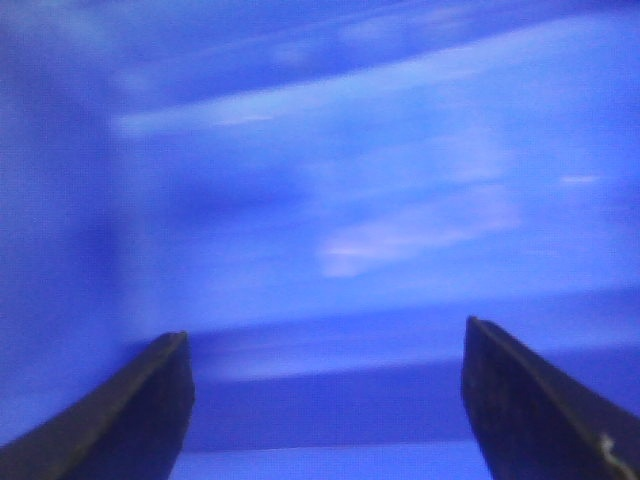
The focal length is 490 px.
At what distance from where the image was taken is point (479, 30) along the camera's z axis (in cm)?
34.7

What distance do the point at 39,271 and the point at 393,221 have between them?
0.23m

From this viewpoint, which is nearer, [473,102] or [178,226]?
[473,102]

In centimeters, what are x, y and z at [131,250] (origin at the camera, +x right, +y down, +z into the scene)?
(-14.0, 1.6, 37.3)

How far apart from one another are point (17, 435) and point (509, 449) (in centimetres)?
26.9

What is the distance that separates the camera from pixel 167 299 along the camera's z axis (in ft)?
1.20

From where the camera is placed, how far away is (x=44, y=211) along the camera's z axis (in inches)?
11.95

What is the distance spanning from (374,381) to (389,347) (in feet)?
0.08

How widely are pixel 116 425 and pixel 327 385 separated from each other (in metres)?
0.27

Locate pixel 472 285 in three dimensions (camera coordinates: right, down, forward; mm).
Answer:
(102, 37, 325)

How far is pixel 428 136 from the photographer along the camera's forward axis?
1.127 ft

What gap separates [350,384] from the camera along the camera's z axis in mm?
327

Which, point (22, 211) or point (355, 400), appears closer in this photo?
point (22, 211)

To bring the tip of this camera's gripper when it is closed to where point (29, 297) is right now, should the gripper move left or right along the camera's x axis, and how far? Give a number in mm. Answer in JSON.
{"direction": "left", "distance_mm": 167}

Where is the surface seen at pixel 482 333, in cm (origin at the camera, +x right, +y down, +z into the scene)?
(3.5, 2.2, 10.5)

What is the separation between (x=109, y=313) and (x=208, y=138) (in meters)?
0.15

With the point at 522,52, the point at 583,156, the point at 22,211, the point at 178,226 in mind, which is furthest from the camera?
the point at 178,226

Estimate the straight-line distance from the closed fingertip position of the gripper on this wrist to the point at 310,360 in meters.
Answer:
0.23

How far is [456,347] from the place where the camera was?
31.9 centimetres

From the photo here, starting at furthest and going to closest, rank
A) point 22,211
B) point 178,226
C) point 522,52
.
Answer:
point 178,226
point 522,52
point 22,211

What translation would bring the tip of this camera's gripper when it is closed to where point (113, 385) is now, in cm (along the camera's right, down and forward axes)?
(-3.9, -0.4, -2.7)

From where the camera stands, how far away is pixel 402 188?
345 millimetres

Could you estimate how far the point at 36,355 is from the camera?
28.2 centimetres

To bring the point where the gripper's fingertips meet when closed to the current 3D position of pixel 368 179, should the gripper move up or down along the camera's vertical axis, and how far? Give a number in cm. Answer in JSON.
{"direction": "up", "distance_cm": 6.7}

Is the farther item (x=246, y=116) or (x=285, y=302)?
(x=246, y=116)

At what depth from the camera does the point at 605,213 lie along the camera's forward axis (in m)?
0.31

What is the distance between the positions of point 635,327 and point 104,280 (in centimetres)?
34.3
